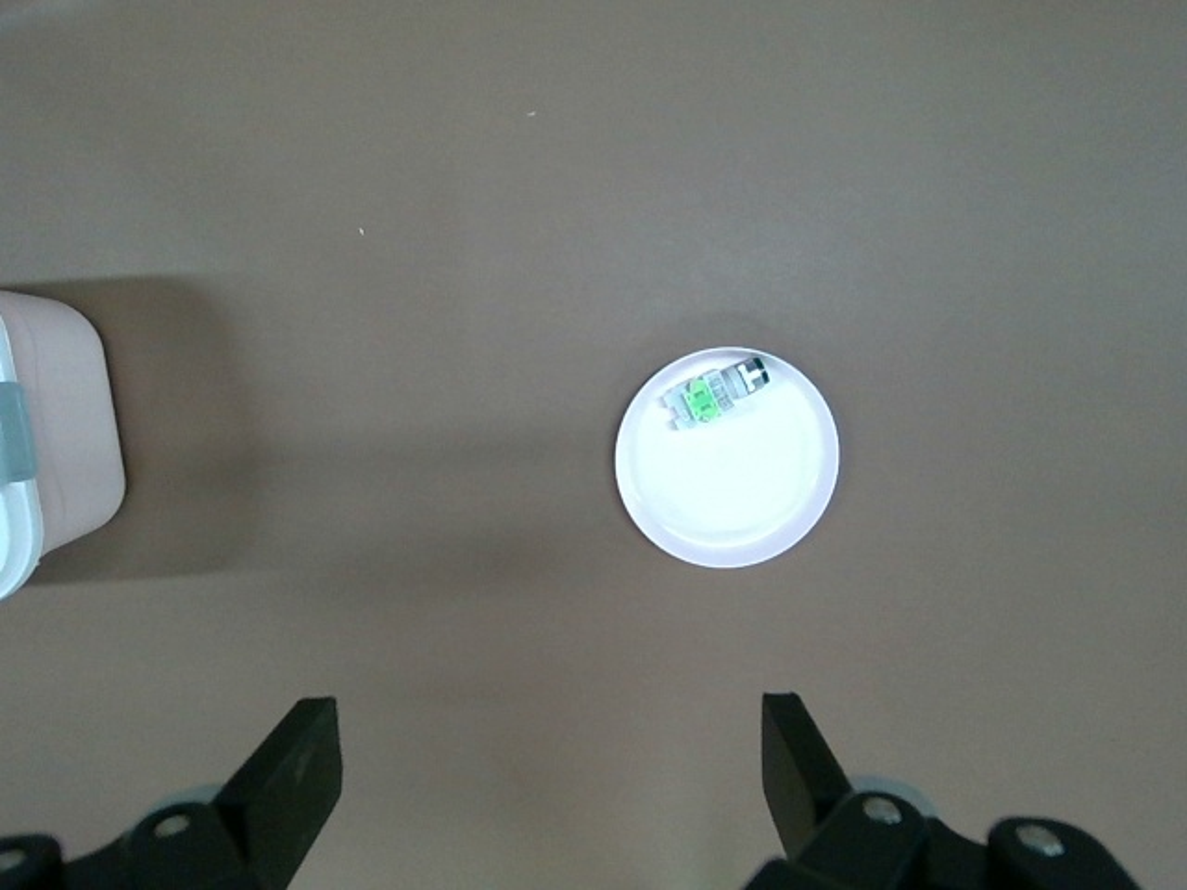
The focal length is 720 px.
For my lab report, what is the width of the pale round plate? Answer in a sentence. My estimate is 7.2 in.
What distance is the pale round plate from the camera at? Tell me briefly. Looks like 24.0 in.
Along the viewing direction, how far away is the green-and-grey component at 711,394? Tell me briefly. Looks like 22.5 in.
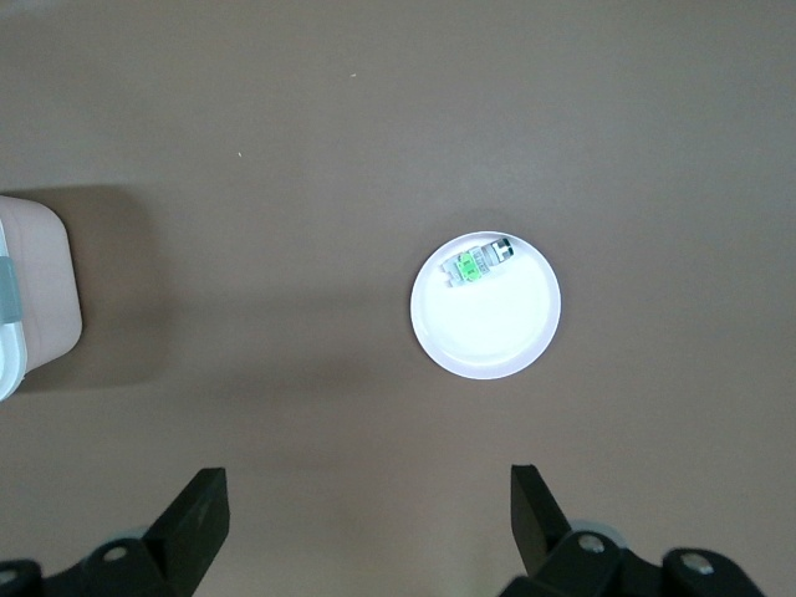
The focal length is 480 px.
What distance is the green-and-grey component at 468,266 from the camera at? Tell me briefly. Looks like 22.5 in.
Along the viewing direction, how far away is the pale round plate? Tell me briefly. Looks like 24.0 in.
